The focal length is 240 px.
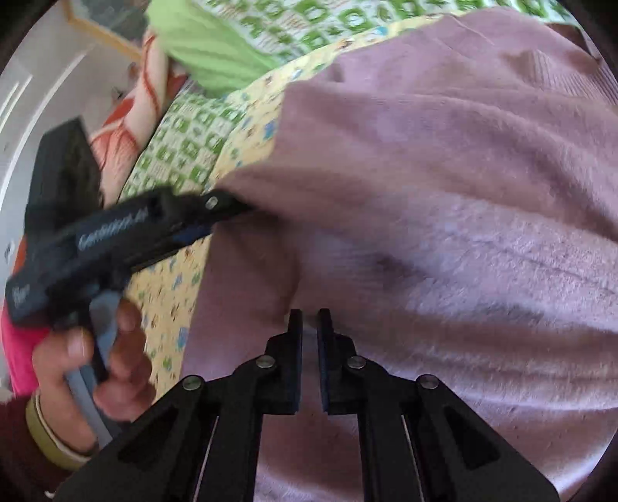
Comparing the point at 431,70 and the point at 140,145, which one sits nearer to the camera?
the point at 431,70

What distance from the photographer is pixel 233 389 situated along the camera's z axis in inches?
2.42

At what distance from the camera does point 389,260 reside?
10.9 cm

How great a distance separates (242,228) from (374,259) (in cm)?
8.1

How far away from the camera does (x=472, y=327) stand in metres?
0.08

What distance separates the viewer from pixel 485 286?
0.08 meters

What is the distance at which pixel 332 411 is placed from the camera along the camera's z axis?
6.3cm

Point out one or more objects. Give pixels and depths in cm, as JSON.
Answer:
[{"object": "orange-patterned fabric", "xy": [131, 115], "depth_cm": 35.4}, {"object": "sweater", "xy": [443, 201], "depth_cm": 9.2}]

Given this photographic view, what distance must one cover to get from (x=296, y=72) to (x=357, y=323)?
356 mm

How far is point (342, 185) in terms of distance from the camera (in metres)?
0.12

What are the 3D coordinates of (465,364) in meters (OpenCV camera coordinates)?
(0.068, 0.047, 0.077)

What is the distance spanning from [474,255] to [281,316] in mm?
102

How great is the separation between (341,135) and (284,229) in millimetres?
75

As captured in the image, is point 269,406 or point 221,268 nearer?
point 269,406

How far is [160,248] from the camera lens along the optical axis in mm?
99

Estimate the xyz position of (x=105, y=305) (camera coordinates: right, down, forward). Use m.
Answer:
(-0.109, 0.028, 0.092)

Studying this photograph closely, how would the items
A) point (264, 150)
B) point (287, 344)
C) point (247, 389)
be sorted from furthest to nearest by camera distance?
point (264, 150), point (287, 344), point (247, 389)

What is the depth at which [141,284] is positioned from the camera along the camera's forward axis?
1.664 feet
